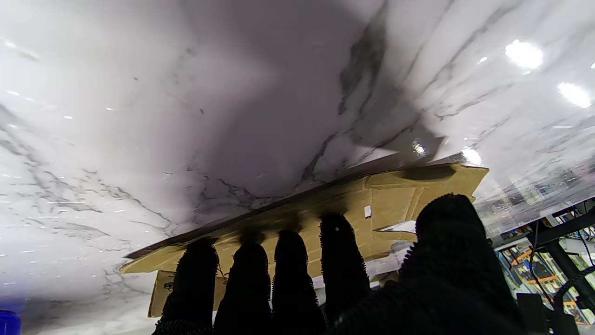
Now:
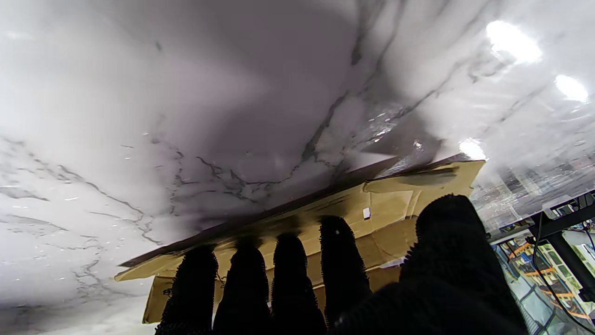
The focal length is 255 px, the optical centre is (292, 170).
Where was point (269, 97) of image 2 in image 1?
[277, 137]
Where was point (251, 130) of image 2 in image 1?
[262, 159]
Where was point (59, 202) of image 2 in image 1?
[109, 213]
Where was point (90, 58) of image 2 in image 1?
[155, 120]
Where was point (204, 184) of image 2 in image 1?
[222, 199]
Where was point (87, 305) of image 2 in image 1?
[107, 301]
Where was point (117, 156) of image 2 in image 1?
[160, 179]
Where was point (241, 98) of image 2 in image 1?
[256, 139]
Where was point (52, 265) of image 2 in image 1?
[89, 264]
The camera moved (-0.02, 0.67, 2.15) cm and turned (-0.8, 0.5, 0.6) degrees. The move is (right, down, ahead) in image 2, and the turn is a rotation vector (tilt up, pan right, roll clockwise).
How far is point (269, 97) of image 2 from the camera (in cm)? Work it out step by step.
In image 1: (277, 137)
Lens distortion: small
With the camera's turn undone = (277, 137) rotated by (0.8, -0.5, -0.6) degrees = (274, 134)
Disparity in y = 134 - 97 = 37 px
Pixels from centre = 134 - 170 = -36 px
Depth = (focal length * move down - pixels from centre * move ahead) / disparity = (255 * 0.67 - (-36) * 2.15) / 37 = (170.85 - (-77.4)) / 37 = 248.25 / 37 = 6.7 cm
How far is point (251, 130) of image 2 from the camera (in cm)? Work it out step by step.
In image 1: (262, 159)
Lens distortion: small
With the camera's turn undone = (262, 159) rotated by (0.8, -0.5, -0.6) degrees = (260, 156)
Disparity in y = 156 - 130 = 26 px
Pixels from centre = 156 - 170 = -14 px
Depth = (focal length * move down - pixels from centre * move ahead) / disparity = (255 * 0.67 - (-14) * 2.15) / 26 = (170.85 - (-30.1)) / 26 = 200.95 / 26 = 7.7 cm
